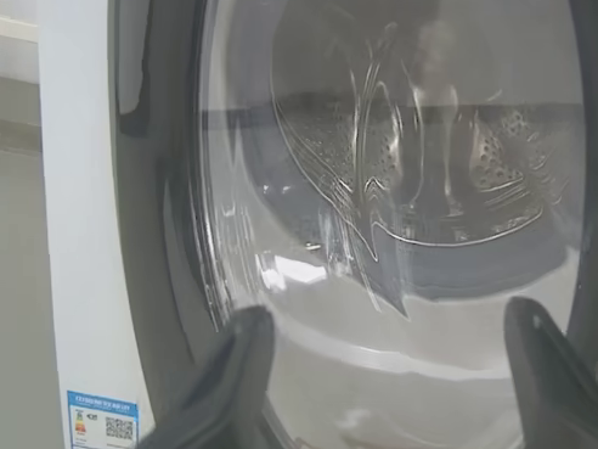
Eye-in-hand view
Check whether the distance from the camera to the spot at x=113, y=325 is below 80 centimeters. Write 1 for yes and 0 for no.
1
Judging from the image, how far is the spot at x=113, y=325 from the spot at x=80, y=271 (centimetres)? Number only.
5.6
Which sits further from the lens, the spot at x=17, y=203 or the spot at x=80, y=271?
spot at x=17, y=203
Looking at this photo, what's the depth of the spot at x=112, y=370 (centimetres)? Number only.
57.3
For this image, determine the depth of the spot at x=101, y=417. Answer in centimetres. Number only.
60.3
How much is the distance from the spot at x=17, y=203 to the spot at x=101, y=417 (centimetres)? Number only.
72.0
